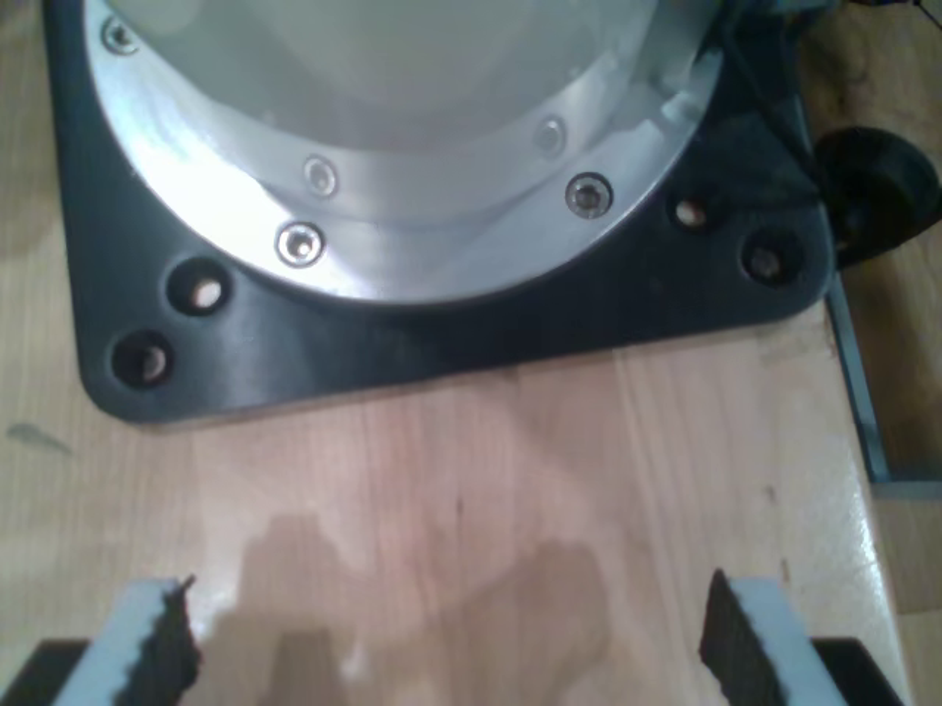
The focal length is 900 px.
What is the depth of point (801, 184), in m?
0.175
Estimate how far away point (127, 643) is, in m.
0.107
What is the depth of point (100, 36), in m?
0.170
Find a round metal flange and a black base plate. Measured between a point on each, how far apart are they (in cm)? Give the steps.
Round metal flange: pixel (417, 239), depth ≈ 16.3 cm
Black base plate: pixel (275, 344), depth ≈ 17.3 cm
Offset across the image ≈ 3.4 cm
Depth offset = 17.3 - 16.3 = 1.0 cm
Distance = √(offset across the image² + depth offset²) = √(3.4² + 1.0²) = 3.5 cm
